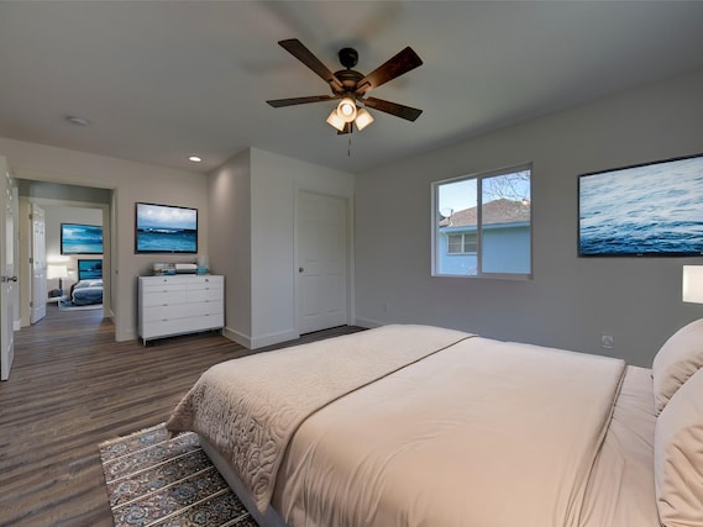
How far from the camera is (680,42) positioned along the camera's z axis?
1.84 metres

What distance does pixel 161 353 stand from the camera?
3.66m

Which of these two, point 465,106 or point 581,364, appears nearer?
point 581,364

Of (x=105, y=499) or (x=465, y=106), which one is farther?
(x=465, y=106)

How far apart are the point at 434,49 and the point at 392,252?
268 centimetres

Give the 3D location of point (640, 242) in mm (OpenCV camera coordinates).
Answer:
(2364, -170, 2346)

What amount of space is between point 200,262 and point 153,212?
3.02 ft

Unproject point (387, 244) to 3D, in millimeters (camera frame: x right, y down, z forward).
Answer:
(548, -270, 4429)

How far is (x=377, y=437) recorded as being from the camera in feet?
2.98

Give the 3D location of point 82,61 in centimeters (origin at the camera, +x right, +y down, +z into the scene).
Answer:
(-185, -140, 221)

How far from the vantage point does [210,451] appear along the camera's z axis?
5.37 ft

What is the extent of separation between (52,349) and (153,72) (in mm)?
3545

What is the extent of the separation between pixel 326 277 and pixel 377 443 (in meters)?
3.91

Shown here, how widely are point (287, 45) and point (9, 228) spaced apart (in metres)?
3.31

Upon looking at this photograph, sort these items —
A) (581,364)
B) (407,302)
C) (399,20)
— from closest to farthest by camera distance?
1. (581,364)
2. (399,20)
3. (407,302)

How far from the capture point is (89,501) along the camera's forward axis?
1471mm

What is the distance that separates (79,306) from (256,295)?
589 centimetres

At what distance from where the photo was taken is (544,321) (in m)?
2.87

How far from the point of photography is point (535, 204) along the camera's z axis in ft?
9.63

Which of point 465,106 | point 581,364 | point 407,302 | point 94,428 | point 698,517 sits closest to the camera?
point 698,517

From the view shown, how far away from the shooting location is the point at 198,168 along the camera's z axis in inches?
184

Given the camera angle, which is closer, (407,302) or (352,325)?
(407,302)

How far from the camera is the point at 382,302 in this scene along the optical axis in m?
4.51
